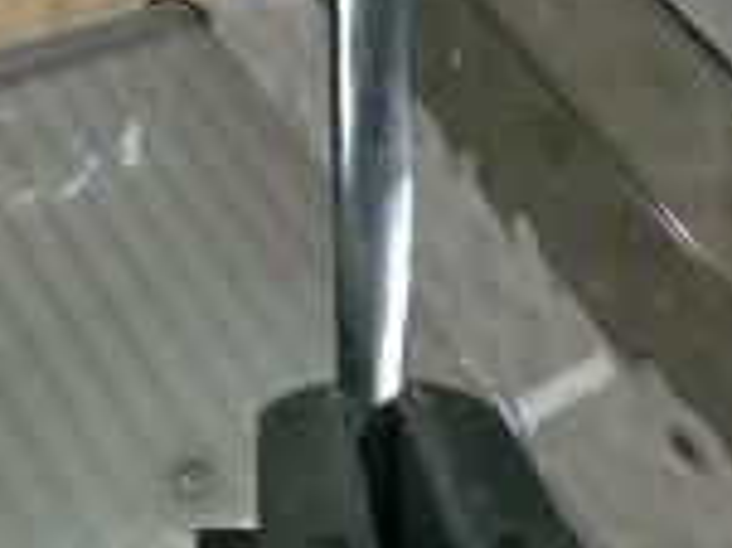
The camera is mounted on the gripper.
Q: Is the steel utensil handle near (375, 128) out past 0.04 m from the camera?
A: Yes
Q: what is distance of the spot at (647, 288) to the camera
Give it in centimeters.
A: 20.0 cm
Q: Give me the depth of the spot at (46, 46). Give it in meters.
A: 0.276 m
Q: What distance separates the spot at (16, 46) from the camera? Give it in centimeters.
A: 27.3 cm
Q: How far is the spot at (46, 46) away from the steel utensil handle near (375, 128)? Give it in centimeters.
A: 20.6 cm
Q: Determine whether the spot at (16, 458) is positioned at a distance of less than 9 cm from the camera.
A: No
